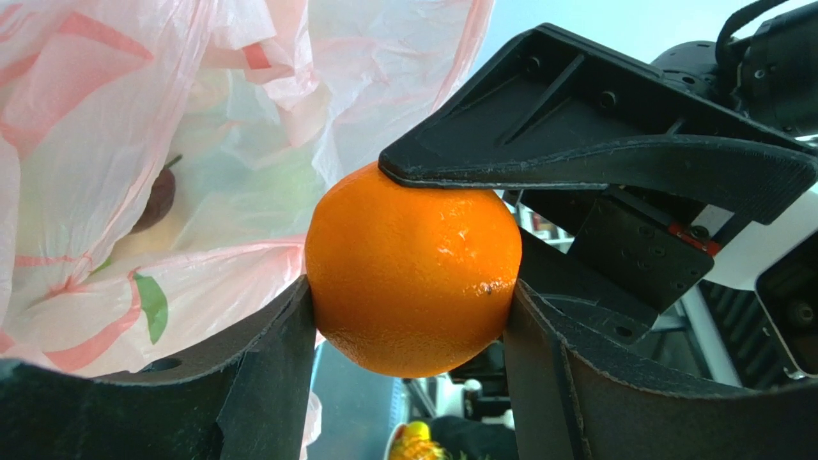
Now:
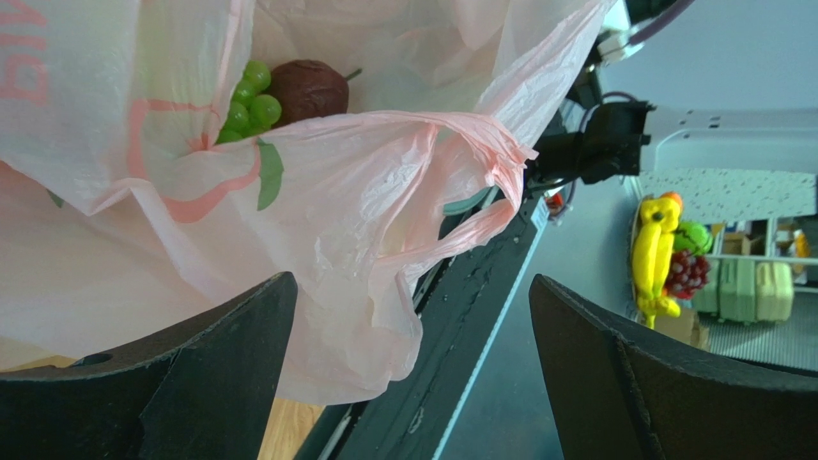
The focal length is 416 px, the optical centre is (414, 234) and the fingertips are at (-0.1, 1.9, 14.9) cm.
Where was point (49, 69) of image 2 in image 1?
out of view
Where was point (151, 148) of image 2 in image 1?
[13, 304]
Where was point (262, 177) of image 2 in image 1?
[145, 310]
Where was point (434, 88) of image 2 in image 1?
[256, 172]
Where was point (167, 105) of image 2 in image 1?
[36, 261]
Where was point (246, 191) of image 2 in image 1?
[136, 326]
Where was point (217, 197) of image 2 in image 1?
[109, 337]
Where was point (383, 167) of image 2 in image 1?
[269, 287]
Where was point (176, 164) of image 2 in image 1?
[32, 313]
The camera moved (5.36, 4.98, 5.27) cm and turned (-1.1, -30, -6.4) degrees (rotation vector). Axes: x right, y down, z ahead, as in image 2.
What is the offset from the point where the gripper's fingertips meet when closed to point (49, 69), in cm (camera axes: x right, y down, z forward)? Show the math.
Match in image 1: out of view, so can't triangulate
Depth ≈ 13.7 cm
Right of the camera ≈ -12.2 cm
Down from the camera ≈ -5.5 cm
Offset = (right, down, depth) − fingertips = (-12.2, -5.5, 13.7) − (-0.1, 1.9, 14.9) = (-12.1, -7.4, -1.2) cm
Is that point where the fingertips would close? no
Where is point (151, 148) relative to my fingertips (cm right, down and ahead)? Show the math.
Match in image 1: (13, 304)
Lens distortion: small
With the camera's turn undone = (13, 304) rotated by (1.1, 30, 6.4) degrees = (308, 256)
Parallax in x = 308 − 151 = 157 px
Pixels from centre = 308 − 414 = -106 px
Depth = (focal length × move right − pixels from centre × move ahead) / parallax = (416 × 5.36 − (-106) × 5.27) / 157 = (2229.76 − (-558.62)) / 157 = 2788.38 / 157 = 17.8 cm
Right of the camera = (x − centre x) × depth / focal length = (151 − 414) × 17.8 / 416 = -11.3 cm
Down from the camera = (y − centre y) × depth / focal length = (148 − 234) × 17.8 / 416 = -3.7 cm
Offset = (right, down, depth) − fingertips = (-11.3, -3.7, 17.8) − (-0.1, 1.9, 14.9) = (-11.2, -5.6, 2.9) cm
Is that point where the fingertips would close? no
